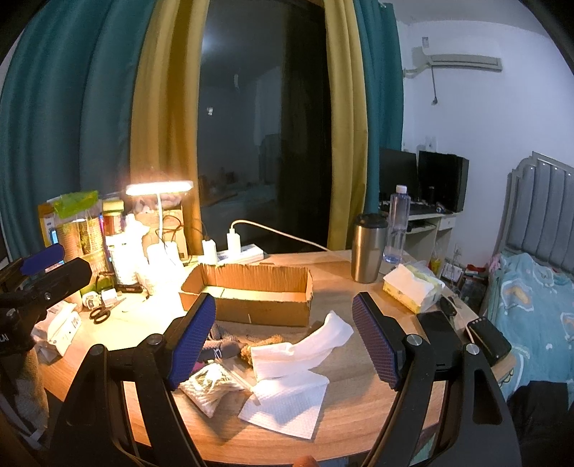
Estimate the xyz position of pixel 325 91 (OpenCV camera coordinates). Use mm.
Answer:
(244, -820, 1057)

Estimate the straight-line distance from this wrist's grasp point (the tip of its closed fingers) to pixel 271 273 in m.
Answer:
0.37

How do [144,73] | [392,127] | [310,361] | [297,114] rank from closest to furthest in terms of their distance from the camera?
[310,361]
[144,73]
[297,114]
[392,127]

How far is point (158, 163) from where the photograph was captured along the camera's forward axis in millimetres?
621

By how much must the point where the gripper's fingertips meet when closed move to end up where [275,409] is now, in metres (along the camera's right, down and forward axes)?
(-0.012, 0.201, 0.102)

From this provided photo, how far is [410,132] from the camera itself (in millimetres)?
1730

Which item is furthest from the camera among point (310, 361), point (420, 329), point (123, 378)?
point (420, 329)

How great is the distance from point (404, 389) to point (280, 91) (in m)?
1.28

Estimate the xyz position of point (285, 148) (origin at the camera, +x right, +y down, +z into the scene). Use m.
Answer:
(0.009, -0.467, 1.135)

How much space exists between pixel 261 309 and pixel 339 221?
821 millimetres

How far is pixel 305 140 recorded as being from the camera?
3.881ft

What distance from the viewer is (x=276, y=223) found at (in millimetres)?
1229

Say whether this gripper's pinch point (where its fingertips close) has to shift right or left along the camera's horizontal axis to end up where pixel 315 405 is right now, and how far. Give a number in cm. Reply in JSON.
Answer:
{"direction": "right", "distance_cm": 4.3}

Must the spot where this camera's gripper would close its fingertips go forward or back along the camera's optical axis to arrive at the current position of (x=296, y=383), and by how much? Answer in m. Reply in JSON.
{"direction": "forward", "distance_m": 0.130}

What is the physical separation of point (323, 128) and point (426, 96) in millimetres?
1390

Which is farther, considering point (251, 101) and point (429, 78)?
point (429, 78)

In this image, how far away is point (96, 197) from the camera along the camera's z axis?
414mm

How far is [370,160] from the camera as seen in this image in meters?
1.07

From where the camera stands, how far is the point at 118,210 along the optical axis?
0.45m

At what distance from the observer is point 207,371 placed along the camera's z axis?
261 millimetres

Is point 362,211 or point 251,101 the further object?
point 362,211

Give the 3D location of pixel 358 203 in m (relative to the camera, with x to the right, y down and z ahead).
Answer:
(0.400, -0.166, 1.119)

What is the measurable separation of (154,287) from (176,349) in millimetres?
491

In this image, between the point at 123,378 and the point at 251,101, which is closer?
the point at 123,378

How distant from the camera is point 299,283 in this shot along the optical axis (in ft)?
1.63

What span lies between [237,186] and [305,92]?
0.69m

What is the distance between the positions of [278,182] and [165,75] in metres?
0.78
